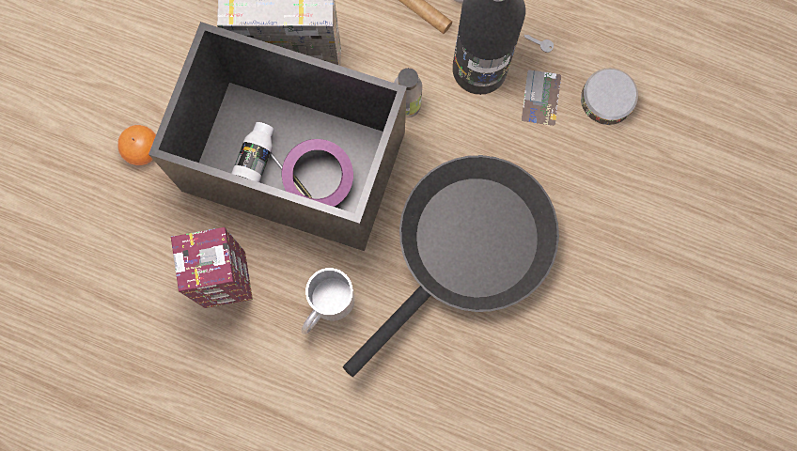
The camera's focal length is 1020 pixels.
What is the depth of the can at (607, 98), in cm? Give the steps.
Physical size ≈ 9.0 cm
Edge pixels: (593, 119), (625, 72)
Size in pixels = sqrt((625 - 593)^2 + (119 - 72)^2) = 57 px
Depth = focal length * physical size / size in pixels = 1020 * 9.0 / 57 = 161.1 cm
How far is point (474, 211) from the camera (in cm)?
158.3
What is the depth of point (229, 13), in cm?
141.6
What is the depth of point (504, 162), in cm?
155.7
